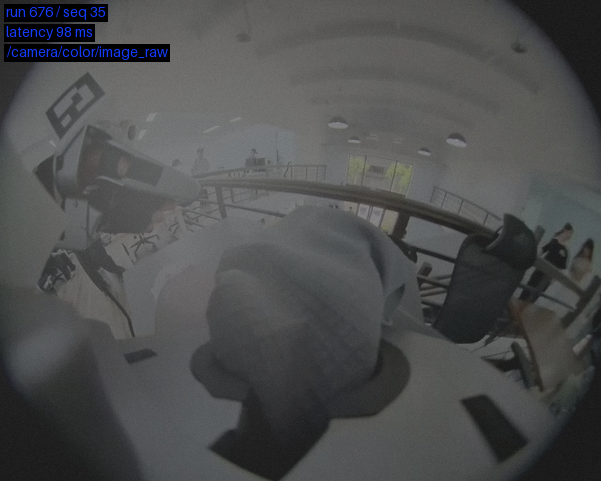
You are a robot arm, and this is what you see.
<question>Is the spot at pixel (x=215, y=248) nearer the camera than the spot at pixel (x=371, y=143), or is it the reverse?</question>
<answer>The spot at pixel (x=215, y=248)</answer>
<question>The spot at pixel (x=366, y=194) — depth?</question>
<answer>Approximately 24.6 inches</answer>
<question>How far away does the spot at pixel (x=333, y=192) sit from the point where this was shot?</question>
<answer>Approximately 27.0 inches</answer>
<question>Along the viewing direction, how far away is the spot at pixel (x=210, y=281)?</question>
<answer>Approximately 17.9 inches</answer>
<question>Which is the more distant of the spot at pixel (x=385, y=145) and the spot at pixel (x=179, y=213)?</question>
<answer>The spot at pixel (x=385, y=145)</answer>
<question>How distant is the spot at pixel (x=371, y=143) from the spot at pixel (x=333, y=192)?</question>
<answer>Approximately 246.2 inches</answer>
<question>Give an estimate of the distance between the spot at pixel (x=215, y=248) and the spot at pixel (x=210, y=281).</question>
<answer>Approximately 9.0 inches</answer>
